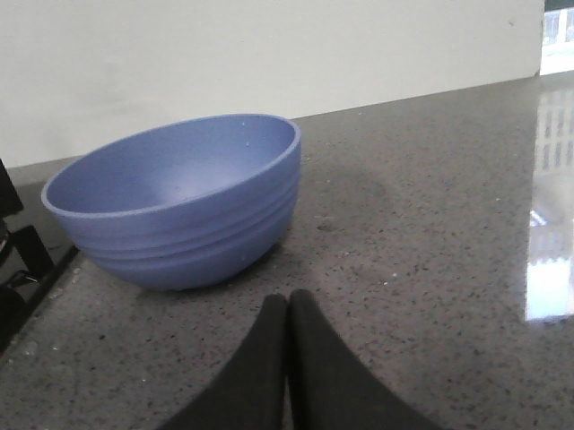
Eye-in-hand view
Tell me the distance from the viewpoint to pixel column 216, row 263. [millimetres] 222 mm
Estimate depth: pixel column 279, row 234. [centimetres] 25.1 cm
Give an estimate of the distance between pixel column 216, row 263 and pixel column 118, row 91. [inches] 16.2 in
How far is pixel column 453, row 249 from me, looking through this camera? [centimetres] 25.2 cm
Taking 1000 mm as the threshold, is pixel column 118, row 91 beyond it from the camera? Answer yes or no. no
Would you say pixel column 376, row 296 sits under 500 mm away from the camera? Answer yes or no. yes
